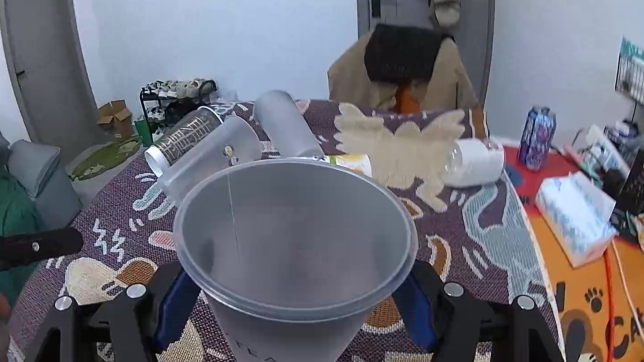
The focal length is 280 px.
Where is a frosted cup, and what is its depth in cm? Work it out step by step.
Position in the image: (276, 112)
Opposite edges: (270, 138), (304, 119)
Size in the image = √((304 − 270)² + (138 − 119)²) = 39 px
Physical size ≈ 6.5 cm
Depth = focal length × physical size / size in the image = 280 × 6.5 / 39 = 46.7 cm
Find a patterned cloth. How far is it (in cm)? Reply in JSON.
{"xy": [473, 234], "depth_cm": 28.4}
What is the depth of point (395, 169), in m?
0.41
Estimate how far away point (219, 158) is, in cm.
38.8
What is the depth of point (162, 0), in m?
1.67
